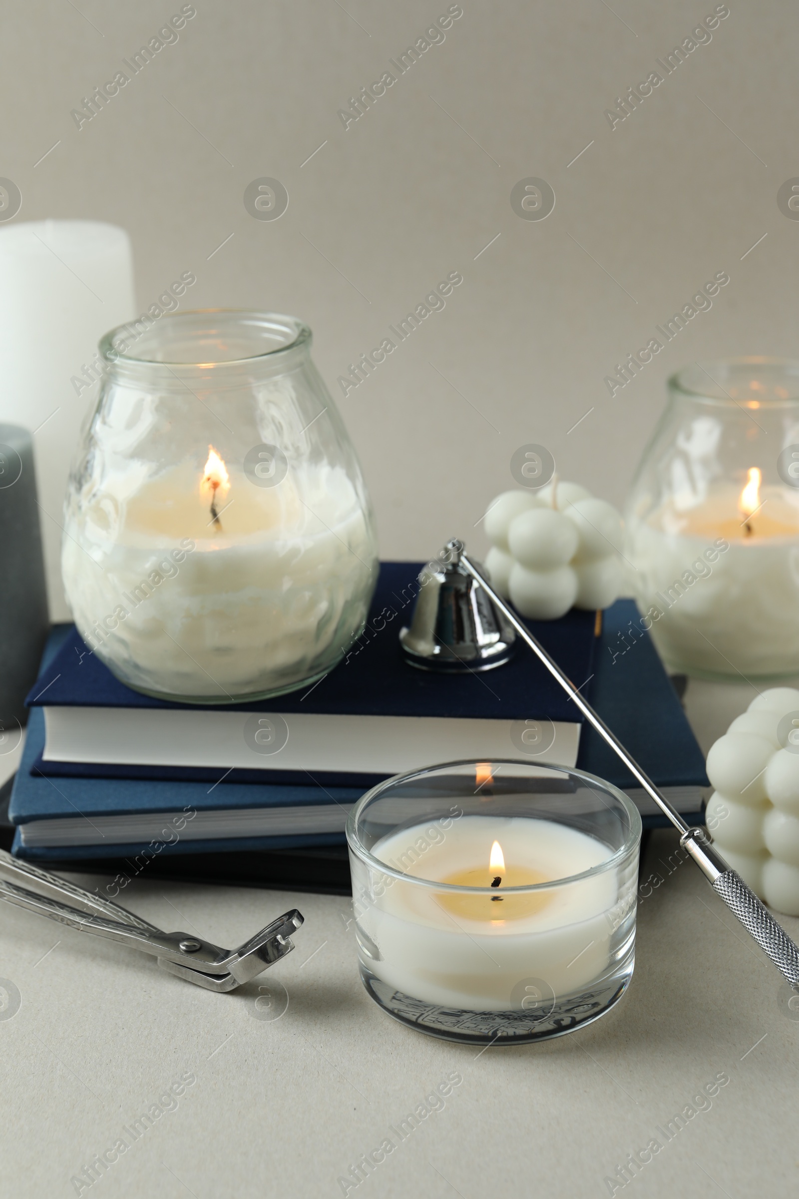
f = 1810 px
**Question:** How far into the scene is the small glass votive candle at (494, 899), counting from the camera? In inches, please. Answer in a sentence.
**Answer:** The distance between the lens and the small glass votive candle at (494, 899) is 19.2 inches.

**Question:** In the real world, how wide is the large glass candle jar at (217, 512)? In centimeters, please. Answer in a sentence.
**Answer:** Measured across, the large glass candle jar at (217, 512) comes to 9.4 centimeters.

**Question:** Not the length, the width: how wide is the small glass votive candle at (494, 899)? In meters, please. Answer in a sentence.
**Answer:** The estimated width of the small glass votive candle at (494, 899) is 0.078 meters.

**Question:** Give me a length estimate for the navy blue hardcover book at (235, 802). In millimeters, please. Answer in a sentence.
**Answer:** Measured along its longest side, the navy blue hardcover book at (235, 802) is about 213 millimeters.

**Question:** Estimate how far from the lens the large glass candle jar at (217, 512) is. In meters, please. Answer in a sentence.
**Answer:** The camera is separated from the large glass candle jar at (217, 512) by 0.561 meters.

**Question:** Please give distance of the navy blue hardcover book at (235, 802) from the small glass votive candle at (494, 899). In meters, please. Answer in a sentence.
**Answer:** Going straight from the navy blue hardcover book at (235, 802) to the small glass votive candle at (494, 899) covers 0.105 meters.

